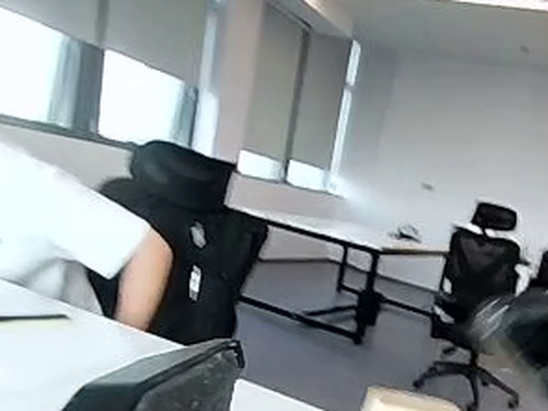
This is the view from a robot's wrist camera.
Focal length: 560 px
[request] Could you figure out which of pixel (6, 263) and pixel (195, 397) is farther away?
[reply] pixel (6, 263)
[request] How far from the camera would you say pixel (175, 400) is? Answer in centimeters. No need to be exact.
[reply] ~8 cm
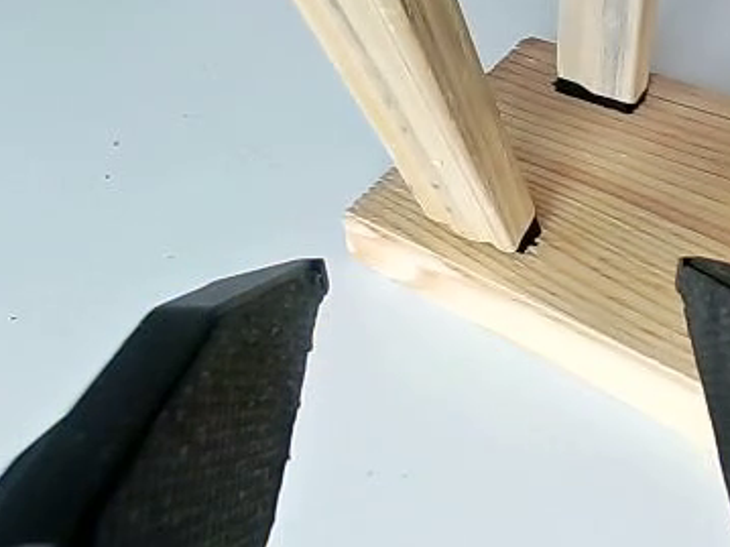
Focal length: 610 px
[request] Could you figure out which of pixel (548, 308) and pixel (600, 53) is farther away?
[reply] pixel (600, 53)
[request] How far from the camera would you say pixel (234, 513) is? Answer in centimeters. No need to be exact.
[reply] ~8 cm
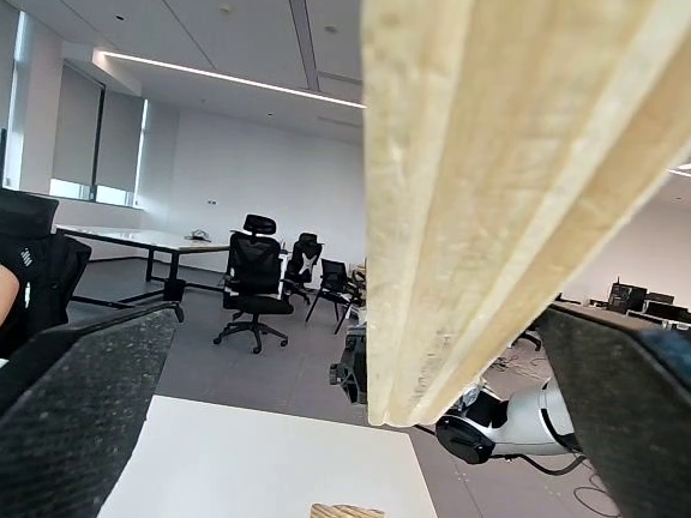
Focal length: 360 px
[request] Could you figure out which of pixel (302, 499) and pixel (119, 441) is farther away?
[reply] pixel (302, 499)
[request] How far from the camera would you say pixel (491, 88) is? Answer in centimeters. No need to be exact.
[reply] ~5 cm
